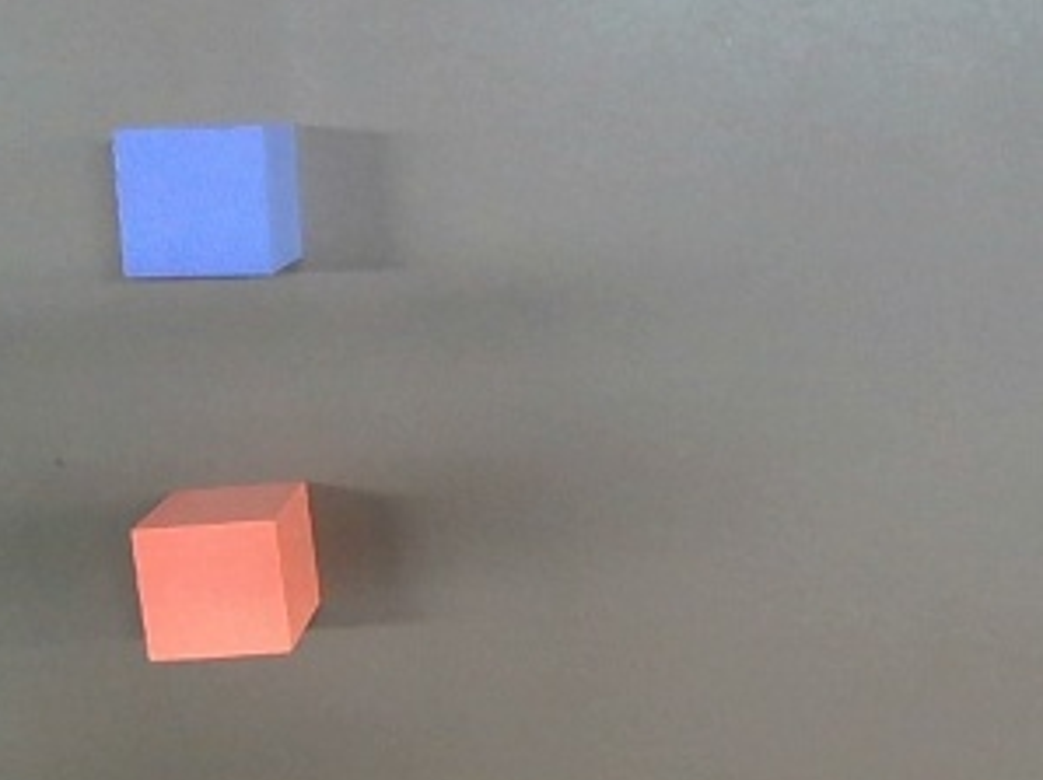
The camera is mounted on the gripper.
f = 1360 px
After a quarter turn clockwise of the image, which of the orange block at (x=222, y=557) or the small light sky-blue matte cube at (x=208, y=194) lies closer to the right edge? the small light sky-blue matte cube
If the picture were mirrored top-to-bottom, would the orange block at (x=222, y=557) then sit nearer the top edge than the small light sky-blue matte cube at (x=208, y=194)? yes
